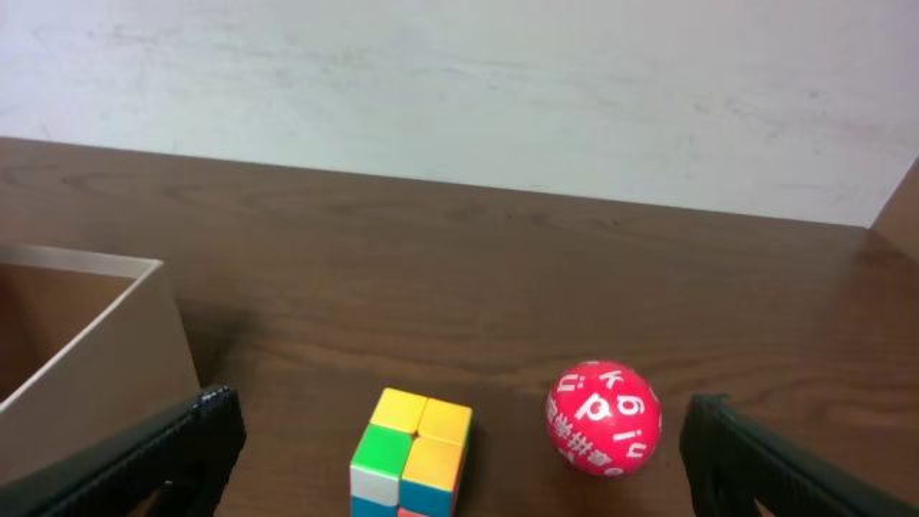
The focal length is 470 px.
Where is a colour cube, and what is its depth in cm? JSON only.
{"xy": [407, 464], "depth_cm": 21.2}
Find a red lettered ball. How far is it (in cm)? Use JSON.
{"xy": [605, 421], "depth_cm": 24.0}
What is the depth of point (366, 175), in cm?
60.9
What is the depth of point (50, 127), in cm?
60.2
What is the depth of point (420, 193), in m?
0.577
